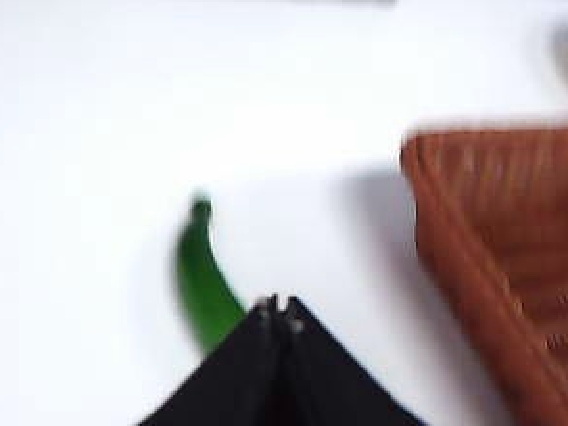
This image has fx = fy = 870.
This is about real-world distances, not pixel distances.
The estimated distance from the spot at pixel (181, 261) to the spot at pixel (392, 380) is 0.117m.
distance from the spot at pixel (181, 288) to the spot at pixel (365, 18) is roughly 0.313m
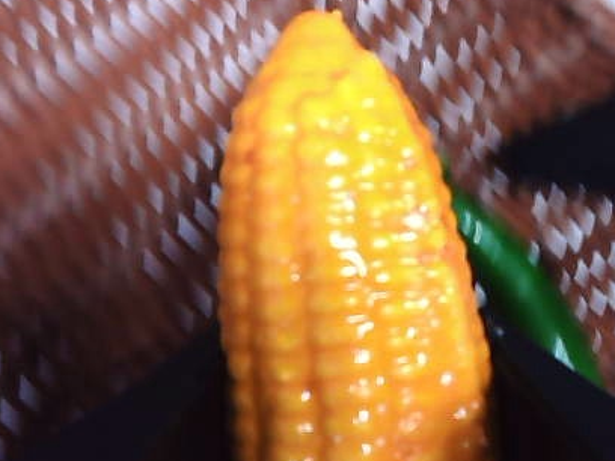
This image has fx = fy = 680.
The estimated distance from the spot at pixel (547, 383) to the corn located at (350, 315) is 0.030m.
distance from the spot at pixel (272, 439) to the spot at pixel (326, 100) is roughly 0.052m
